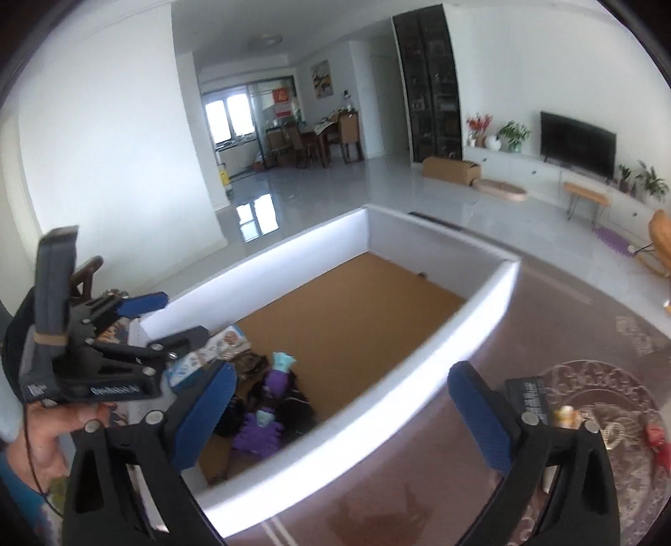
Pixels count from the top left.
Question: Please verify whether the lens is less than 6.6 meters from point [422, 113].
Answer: yes

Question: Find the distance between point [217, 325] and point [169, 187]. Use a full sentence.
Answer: The Euclidean distance from point [217, 325] to point [169, 187] measures 1.95 meters.

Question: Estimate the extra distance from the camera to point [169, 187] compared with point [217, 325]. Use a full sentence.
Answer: The front-to-back separation from point [217, 325] back to point [169, 187] is 1.28 meters.

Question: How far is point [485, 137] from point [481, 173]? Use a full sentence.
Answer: The vector from point [485, 137] to point [481, 173] has a length of 0.50 meters.

